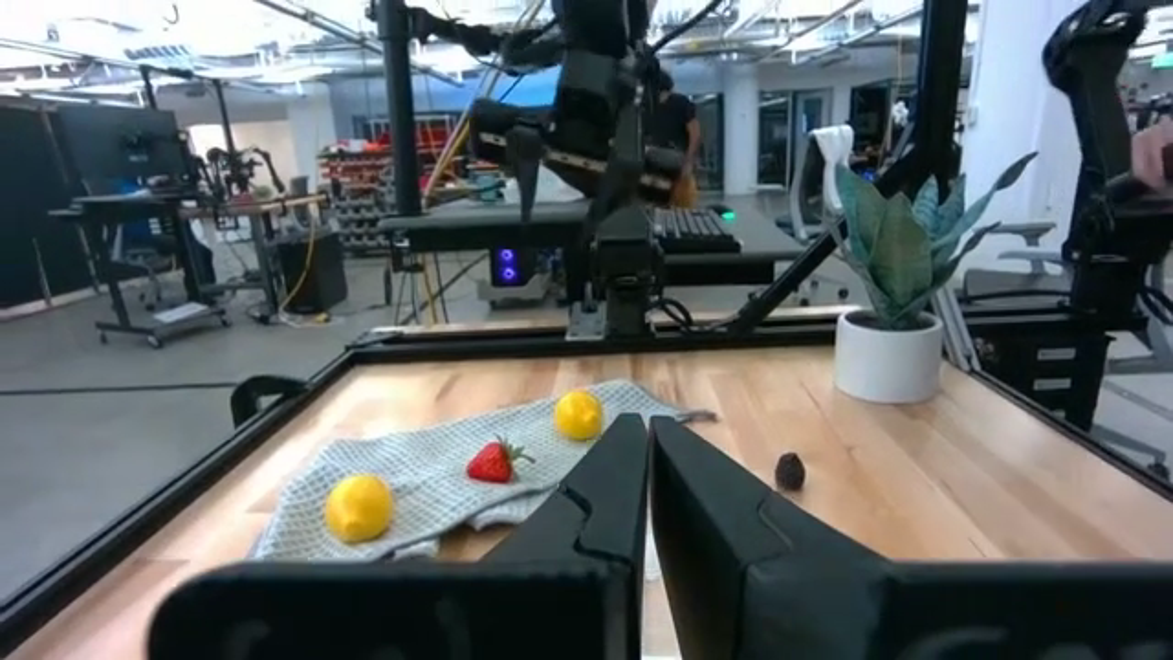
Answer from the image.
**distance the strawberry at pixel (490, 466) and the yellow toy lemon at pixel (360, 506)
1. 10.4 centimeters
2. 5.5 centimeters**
1. 10.4 centimeters

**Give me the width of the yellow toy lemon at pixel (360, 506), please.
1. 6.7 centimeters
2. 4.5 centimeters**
2. 4.5 centimeters

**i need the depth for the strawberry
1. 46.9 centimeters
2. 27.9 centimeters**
1. 46.9 centimeters

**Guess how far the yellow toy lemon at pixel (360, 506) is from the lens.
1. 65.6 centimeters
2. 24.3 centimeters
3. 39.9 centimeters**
3. 39.9 centimeters

